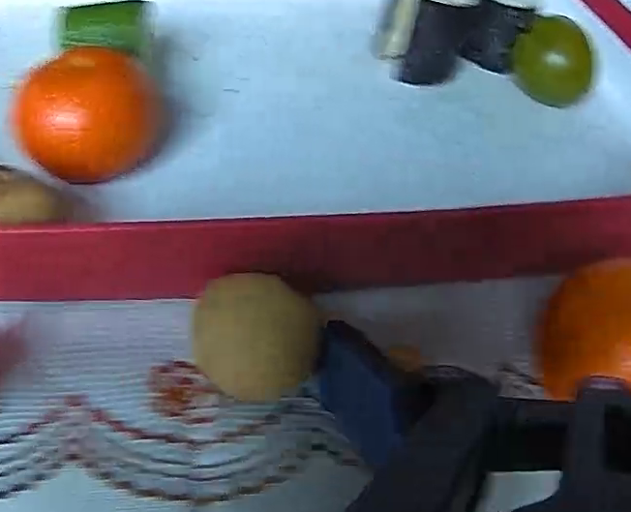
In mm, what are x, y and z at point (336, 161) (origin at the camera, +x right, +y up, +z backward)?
(7, 30, -232)

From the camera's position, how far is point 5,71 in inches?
9.62

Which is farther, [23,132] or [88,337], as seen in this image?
[23,132]

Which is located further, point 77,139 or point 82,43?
point 82,43

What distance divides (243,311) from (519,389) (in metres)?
0.078

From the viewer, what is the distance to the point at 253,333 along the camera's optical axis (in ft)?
0.462

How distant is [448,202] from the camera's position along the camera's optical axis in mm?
225

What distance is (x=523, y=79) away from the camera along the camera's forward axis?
27.1 cm

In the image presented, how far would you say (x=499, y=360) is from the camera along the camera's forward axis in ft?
0.601

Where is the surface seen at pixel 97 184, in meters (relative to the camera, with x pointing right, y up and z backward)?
(-0.064, 0.021, -0.207)

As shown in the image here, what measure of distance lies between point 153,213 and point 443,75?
0.130 meters

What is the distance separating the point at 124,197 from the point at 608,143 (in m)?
0.182

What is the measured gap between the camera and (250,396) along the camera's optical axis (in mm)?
147

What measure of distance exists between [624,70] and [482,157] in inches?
3.90

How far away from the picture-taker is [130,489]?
14.3 centimetres

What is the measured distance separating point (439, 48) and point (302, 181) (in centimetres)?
8.3

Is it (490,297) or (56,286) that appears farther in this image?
(490,297)

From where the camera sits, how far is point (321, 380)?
14.4 centimetres

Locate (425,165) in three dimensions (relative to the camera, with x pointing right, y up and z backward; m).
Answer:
(0.036, 0.029, -0.236)

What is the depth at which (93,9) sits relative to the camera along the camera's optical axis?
221 mm

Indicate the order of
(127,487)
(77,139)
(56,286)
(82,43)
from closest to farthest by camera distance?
(127,487)
(56,286)
(77,139)
(82,43)

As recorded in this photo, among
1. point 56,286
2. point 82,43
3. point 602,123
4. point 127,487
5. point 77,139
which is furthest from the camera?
point 602,123

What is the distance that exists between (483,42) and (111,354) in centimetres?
19.6
